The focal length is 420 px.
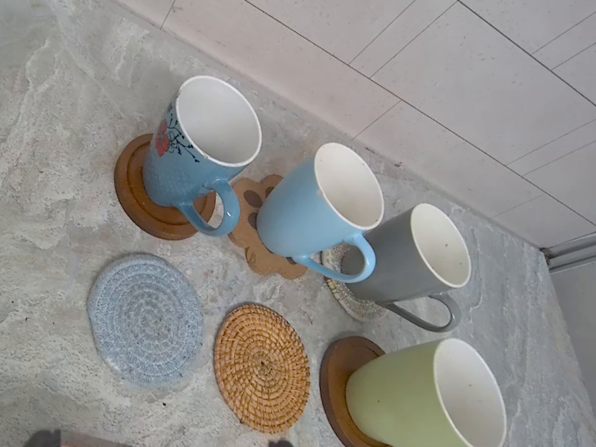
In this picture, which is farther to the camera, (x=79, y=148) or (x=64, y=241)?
(x=79, y=148)

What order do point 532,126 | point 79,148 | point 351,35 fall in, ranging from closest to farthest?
point 79,148 < point 351,35 < point 532,126

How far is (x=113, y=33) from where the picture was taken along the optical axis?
0.45 metres

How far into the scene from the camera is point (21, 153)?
32.3cm

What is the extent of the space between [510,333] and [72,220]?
0.63m

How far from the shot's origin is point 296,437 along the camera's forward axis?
0.41 meters

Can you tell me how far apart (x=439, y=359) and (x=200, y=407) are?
216 millimetres

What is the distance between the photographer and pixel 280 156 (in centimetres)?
55.5

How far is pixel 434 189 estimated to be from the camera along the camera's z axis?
0.77 m

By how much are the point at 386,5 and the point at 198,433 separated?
480 mm

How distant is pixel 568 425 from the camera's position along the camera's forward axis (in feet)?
2.38

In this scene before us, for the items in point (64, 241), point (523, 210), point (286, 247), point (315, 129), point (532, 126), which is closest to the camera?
point (64, 241)

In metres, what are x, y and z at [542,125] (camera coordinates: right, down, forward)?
(0.311, -0.126, 0.705)

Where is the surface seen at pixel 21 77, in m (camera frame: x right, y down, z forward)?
(-0.264, -0.134, 0.349)

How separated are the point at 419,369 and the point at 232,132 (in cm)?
24.1

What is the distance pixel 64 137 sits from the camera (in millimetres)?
359

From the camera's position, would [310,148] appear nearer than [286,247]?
No

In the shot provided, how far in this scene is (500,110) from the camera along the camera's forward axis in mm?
680

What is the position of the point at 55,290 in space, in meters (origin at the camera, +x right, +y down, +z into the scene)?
(-0.194, 0.052, 0.305)

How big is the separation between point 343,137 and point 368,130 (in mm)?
57

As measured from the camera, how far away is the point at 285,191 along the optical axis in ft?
1.39

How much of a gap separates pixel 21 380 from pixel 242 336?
200 millimetres

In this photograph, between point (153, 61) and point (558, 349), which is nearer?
point (153, 61)
